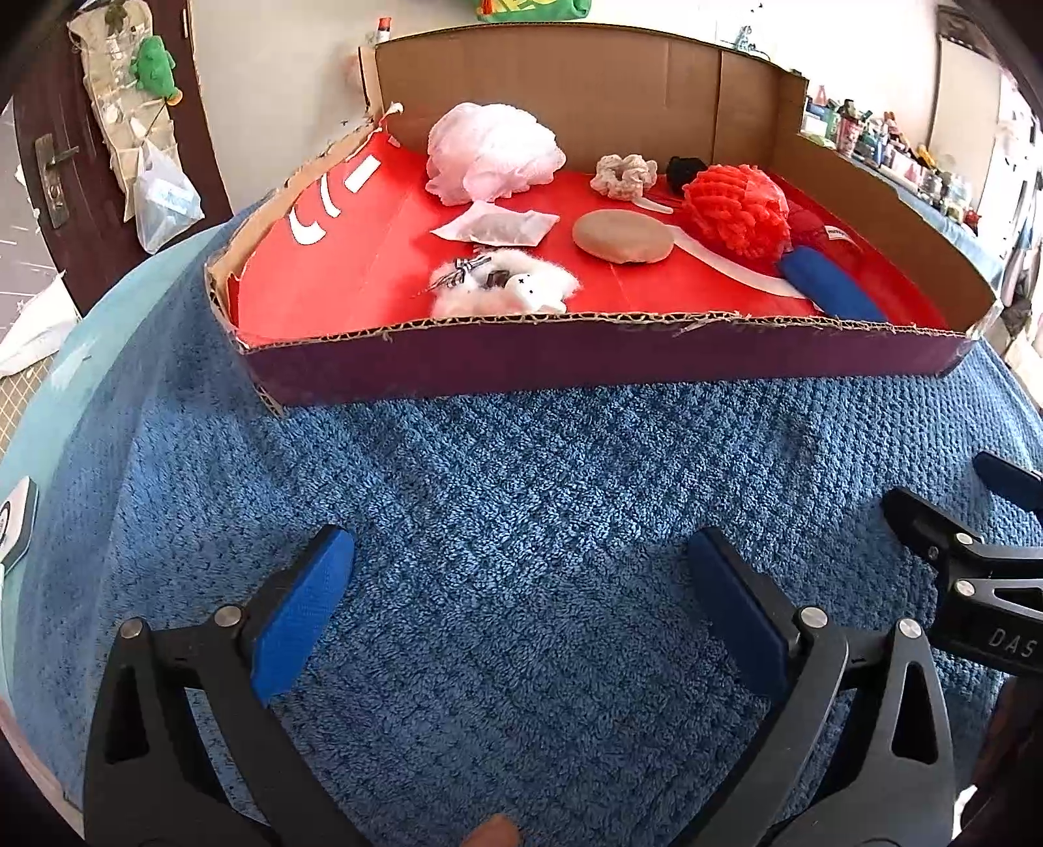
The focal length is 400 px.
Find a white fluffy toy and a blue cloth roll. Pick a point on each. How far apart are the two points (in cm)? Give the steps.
White fluffy toy: pixel (506, 287), depth ≈ 14.2 cm
Blue cloth roll: pixel (832, 284), depth ≈ 16.6 cm
Offset in the image plane ≈ 18.3 cm
Depth offset = 16.6 − 14.2 = 2.4 cm
Straight-line distance = √(offset in the image plane² + depth offset²) = √(18.3² + 2.4²) = 18.5 cm
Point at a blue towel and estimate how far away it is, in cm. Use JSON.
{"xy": [522, 489], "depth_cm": 11.6}
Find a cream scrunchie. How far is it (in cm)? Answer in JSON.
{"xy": [626, 173], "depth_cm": 23.5}
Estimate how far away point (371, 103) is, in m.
0.215
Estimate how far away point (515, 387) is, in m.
0.134
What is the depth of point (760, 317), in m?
0.099
